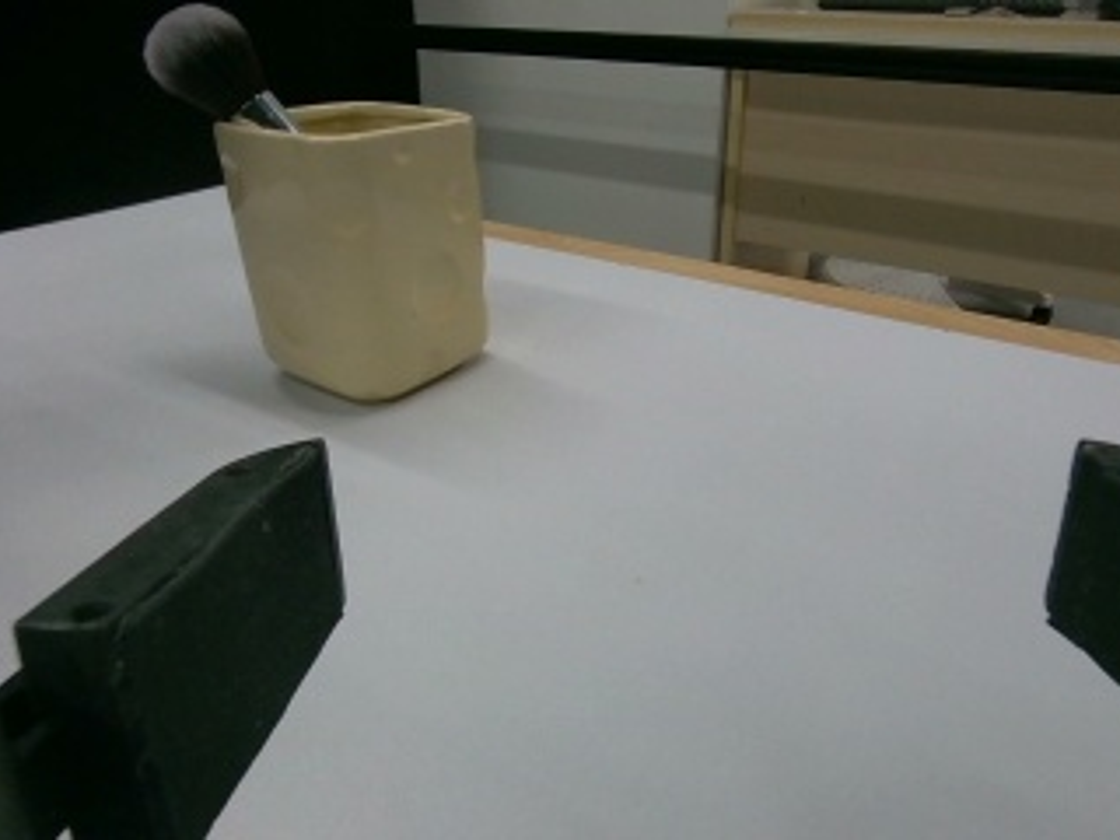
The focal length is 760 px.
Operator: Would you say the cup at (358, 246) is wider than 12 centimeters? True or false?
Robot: False.
